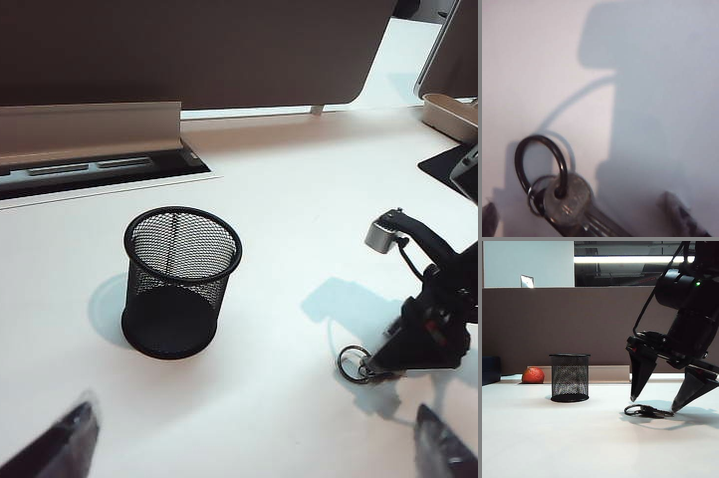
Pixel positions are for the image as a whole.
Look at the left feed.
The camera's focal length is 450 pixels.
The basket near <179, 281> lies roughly 243 mm from the fingertips.
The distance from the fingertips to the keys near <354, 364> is 354 mm.
